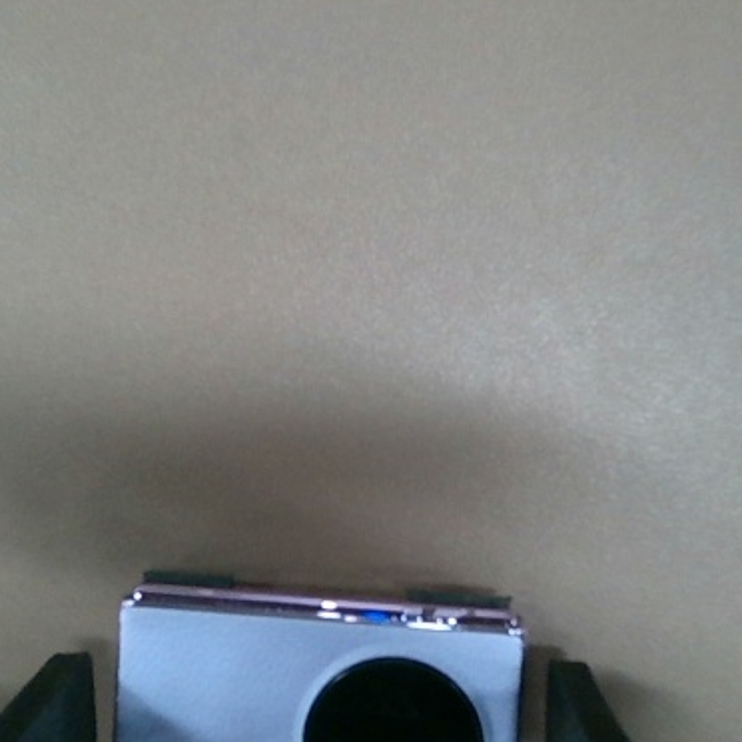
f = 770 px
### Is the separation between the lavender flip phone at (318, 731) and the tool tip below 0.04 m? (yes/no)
Yes.

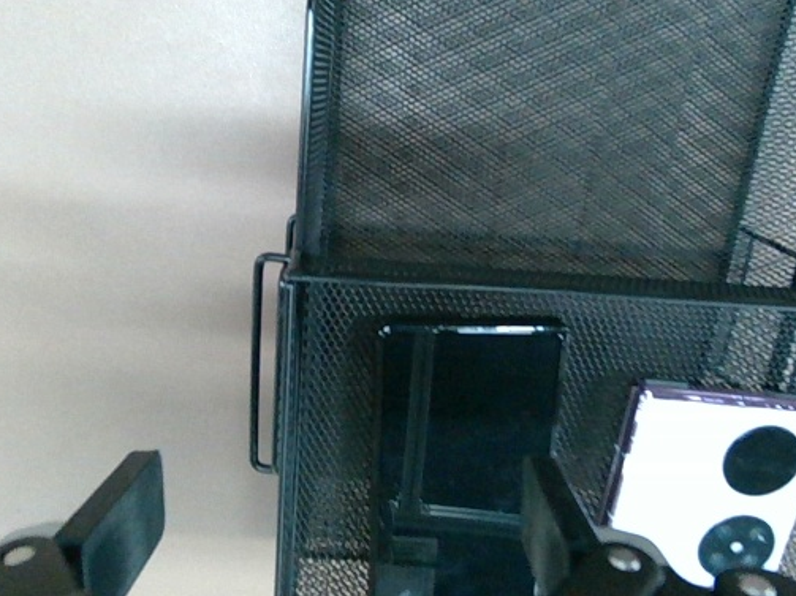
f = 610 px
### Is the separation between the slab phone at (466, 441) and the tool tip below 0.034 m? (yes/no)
No.

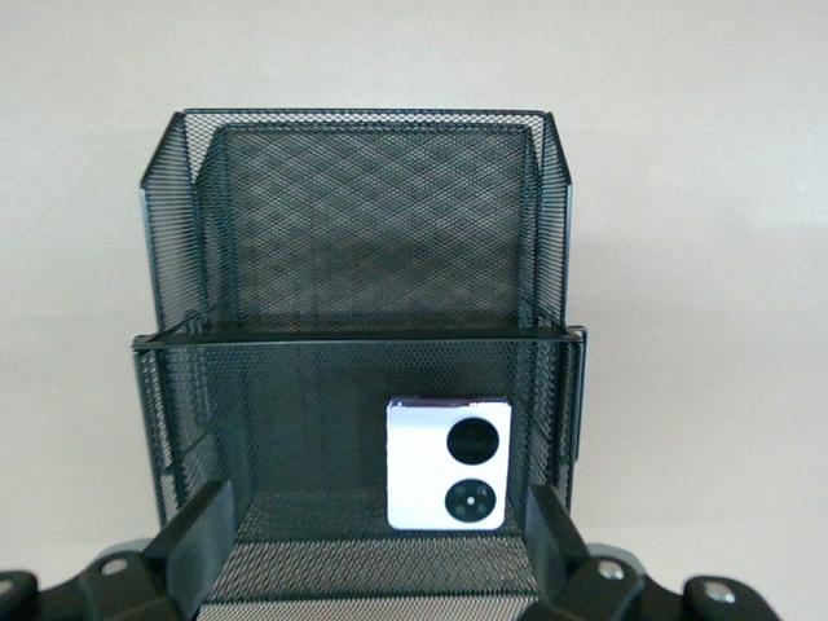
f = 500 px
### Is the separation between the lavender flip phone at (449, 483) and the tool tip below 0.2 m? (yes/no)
Yes.

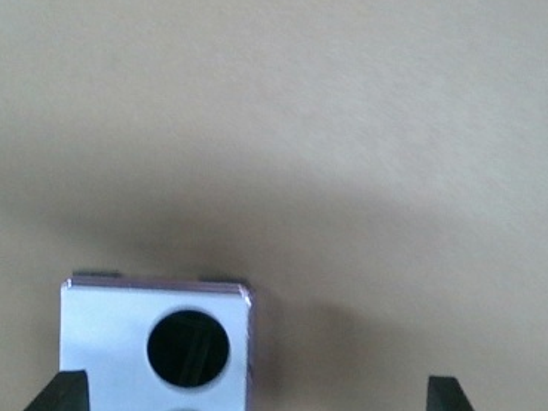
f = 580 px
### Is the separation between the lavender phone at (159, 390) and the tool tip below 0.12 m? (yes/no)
Yes.

